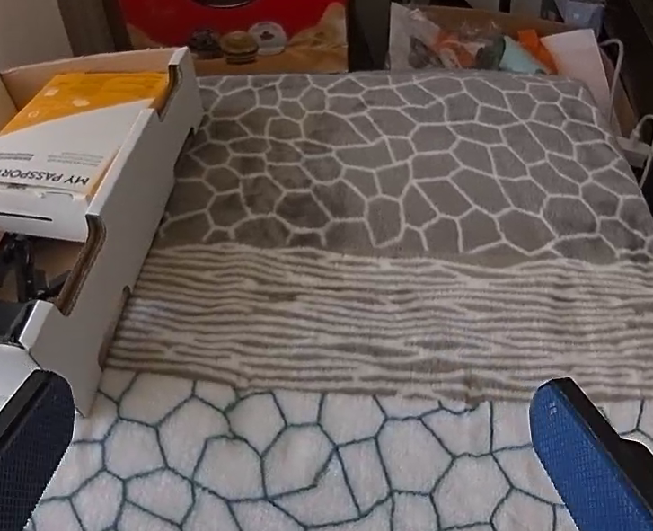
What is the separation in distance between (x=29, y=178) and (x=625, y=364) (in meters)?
0.337

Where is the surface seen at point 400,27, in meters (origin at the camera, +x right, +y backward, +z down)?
(0.108, -0.735, -0.337)

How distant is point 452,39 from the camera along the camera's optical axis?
76.4 cm

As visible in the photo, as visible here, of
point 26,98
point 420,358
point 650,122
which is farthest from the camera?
point 650,122

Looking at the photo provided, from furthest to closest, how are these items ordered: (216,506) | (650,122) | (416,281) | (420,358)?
(650,122) → (416,281) → (420,358) → (216,506)

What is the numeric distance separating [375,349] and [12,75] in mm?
359

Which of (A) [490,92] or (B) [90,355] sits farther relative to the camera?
(A) [490,92]

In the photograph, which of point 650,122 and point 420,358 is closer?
point 420,358

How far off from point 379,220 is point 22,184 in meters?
0.211

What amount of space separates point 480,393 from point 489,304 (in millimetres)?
54

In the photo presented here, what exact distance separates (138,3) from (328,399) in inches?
26.27

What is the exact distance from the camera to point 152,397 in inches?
9.99

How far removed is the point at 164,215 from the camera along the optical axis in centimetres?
34.0

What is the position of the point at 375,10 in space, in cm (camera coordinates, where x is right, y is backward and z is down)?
(10.0, -99.4, -49.3)

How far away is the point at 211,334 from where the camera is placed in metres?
0.278

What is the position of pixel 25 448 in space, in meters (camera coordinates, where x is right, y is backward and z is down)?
(-0.052, -0.083, 0.033)

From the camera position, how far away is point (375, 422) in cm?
24.1

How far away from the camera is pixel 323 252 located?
0.312m

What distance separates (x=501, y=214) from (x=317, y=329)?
0.444ft

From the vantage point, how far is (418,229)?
32.1 cm

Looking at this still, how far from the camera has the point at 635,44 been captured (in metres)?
0.654

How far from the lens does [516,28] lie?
778 mm

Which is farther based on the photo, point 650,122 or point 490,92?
point 650,122
